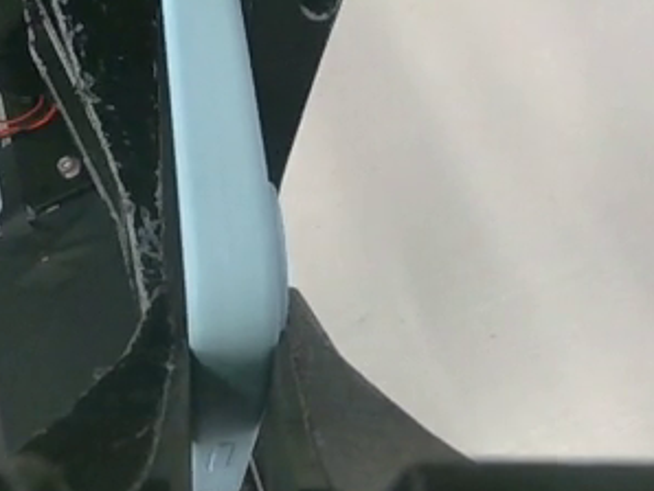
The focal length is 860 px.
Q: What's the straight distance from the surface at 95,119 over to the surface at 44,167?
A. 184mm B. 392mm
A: B
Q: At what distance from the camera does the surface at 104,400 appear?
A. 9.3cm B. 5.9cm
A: A
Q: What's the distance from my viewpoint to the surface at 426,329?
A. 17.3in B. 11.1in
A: A
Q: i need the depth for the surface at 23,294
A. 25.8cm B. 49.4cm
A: B
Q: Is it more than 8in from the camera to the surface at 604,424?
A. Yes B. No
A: A
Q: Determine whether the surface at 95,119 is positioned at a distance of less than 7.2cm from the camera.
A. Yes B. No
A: B
